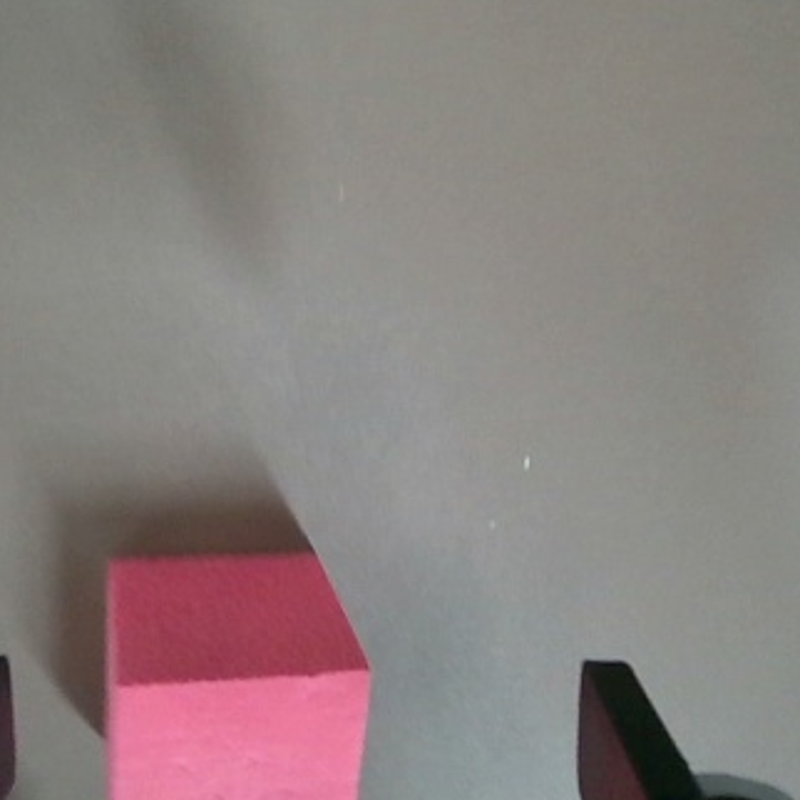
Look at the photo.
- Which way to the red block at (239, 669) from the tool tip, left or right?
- Left.
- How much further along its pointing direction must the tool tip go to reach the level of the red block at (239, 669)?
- About 0.058 m.
